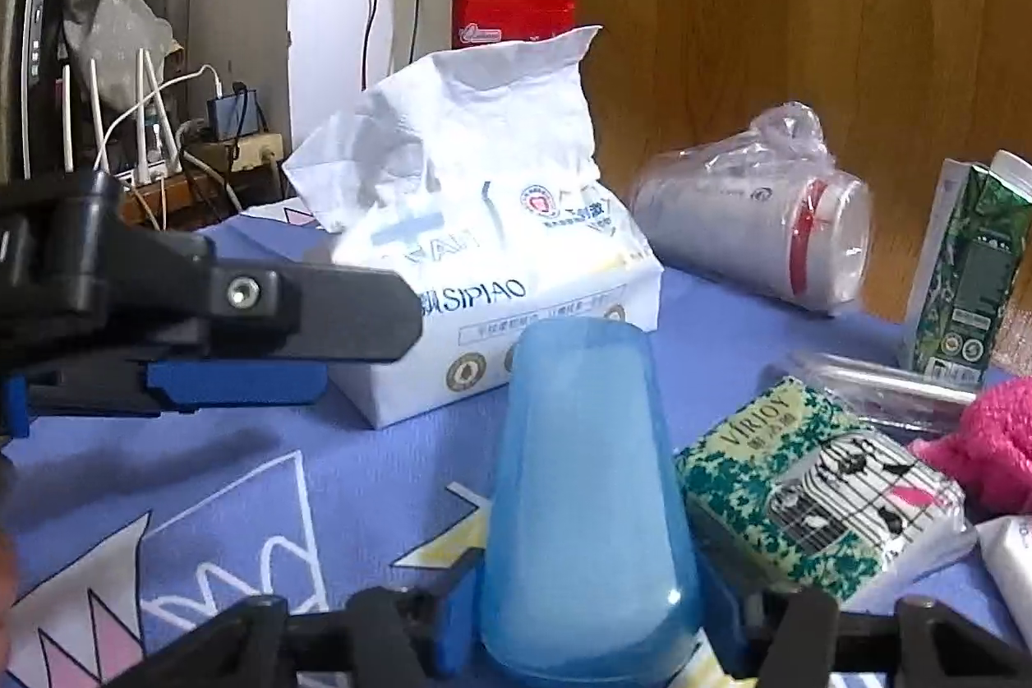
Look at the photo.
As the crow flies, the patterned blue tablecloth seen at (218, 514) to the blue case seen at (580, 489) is 12 cm.
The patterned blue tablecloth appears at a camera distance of 17 cm.
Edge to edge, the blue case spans 4 cm.
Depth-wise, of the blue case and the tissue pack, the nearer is the blue case.
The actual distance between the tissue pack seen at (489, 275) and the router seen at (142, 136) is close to 61 cm.
